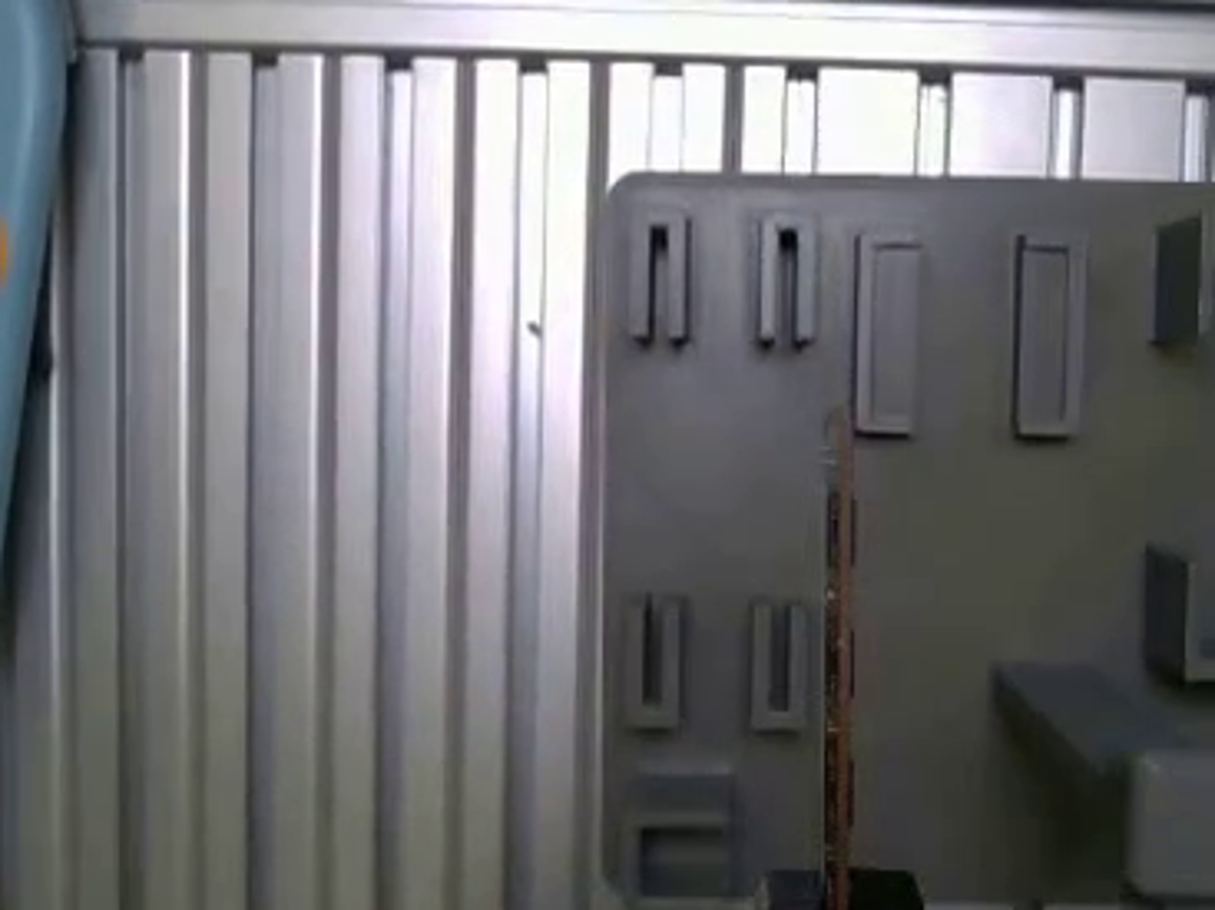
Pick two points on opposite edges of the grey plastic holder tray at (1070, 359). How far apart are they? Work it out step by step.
Actual size ≈ 21.3 cm
Edge pixels: (957, 898), (966, 183)
Apparent size = sqrt((966 - 957)^2 + (898 - 183)^2) = 715 px
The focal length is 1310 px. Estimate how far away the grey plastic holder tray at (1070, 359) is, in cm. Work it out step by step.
Distance from the camera = focal length * actual size / apparent size = 1310 * 21.3 / 715 = 39.0 cm
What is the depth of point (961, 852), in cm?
39.5
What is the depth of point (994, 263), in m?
0.38
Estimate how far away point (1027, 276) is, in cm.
37.2
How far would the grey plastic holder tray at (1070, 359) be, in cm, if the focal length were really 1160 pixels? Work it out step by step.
Distance from the camera = focal length * actual size / apparent size = 1160 * 21.3 / 715 = 34.6 cm
